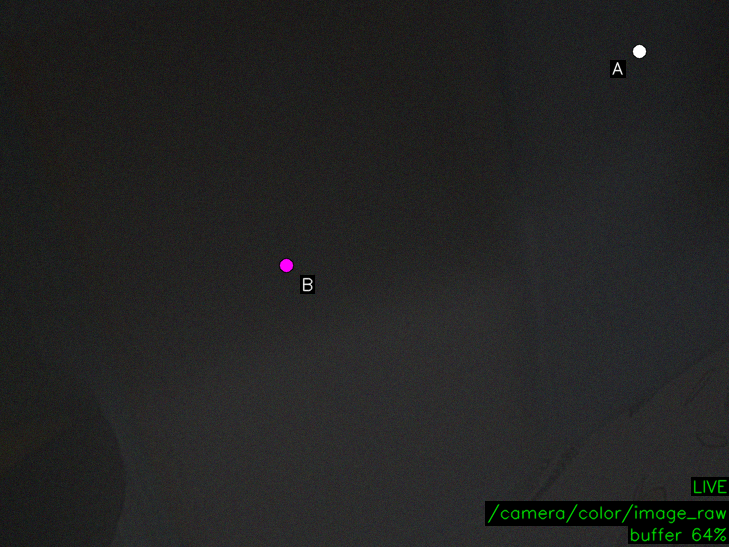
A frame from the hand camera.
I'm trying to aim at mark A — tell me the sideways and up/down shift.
0.026 m to the right, 0.034 m up.
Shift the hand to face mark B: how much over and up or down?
0.026 m to the left, 0.017 m up.
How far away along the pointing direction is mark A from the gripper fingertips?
Approx. 0.054 m.
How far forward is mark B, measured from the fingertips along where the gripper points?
Approx. 0.015 m.
